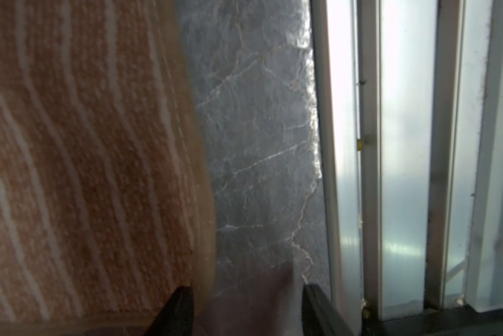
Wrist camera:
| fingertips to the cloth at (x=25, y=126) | left: 8 centimetres / up: 6 centimetres / forward: 2 centimetres |
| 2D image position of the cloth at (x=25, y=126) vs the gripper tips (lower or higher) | higher |
